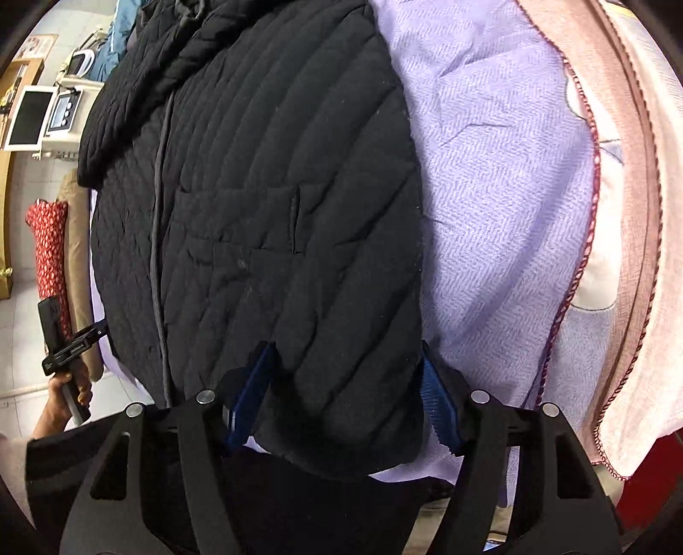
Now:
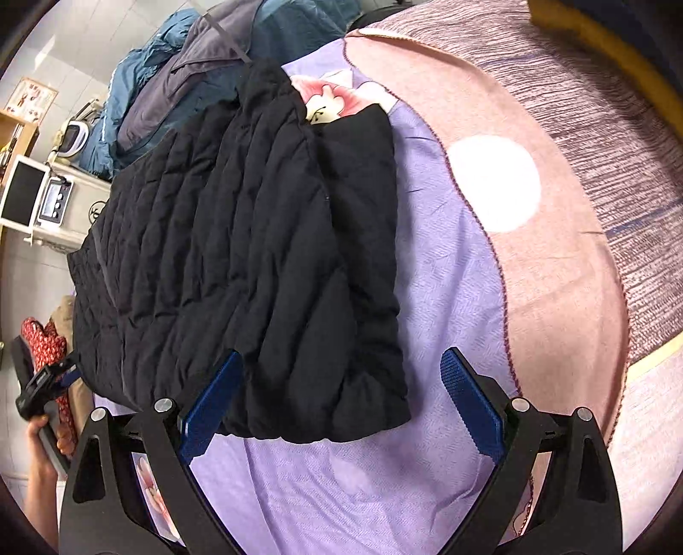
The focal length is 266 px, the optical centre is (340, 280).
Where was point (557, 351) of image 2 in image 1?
out of view
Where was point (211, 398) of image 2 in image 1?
on the gripper
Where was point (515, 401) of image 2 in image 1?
on the gripper
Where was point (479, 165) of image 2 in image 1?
out of view
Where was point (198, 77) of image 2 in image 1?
out of view
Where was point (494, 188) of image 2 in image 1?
out of view
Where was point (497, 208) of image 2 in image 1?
out of view
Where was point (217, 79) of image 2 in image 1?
out of view
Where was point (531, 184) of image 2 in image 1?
out of view
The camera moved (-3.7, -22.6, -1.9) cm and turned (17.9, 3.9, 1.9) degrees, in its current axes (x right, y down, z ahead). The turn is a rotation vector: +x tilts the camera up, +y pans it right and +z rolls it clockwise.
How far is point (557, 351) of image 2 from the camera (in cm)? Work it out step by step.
Match in image 1: out of view, so can't triangulate
Depth ≈ 11.9 cm
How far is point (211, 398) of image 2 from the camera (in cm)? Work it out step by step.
Match in image 1: it moves with the camera, so can't triangulate
Depth ≈ 8.1 cm
